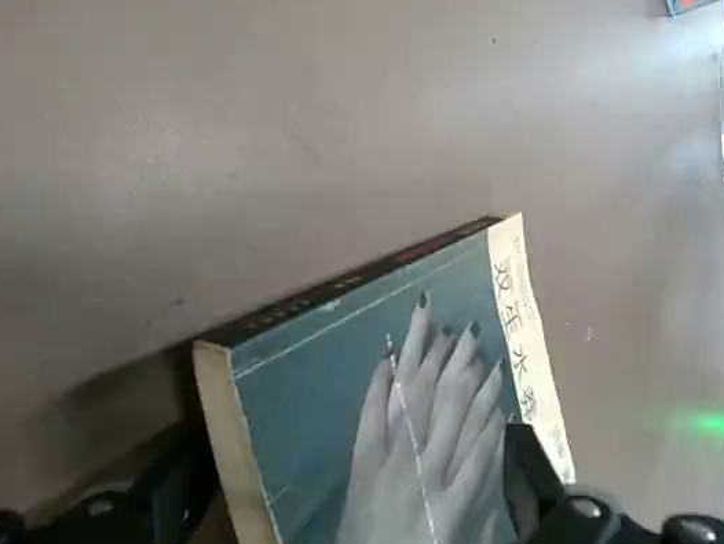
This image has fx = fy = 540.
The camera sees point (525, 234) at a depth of 32.8 centimeters.
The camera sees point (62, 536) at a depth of 9.8 centimeters.
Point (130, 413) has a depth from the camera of 14.4 centimeters.
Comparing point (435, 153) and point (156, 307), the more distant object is point (435, 153).
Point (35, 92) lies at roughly 13.2 centimeters from the camera.
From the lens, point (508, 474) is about 13.3 centimeters away.
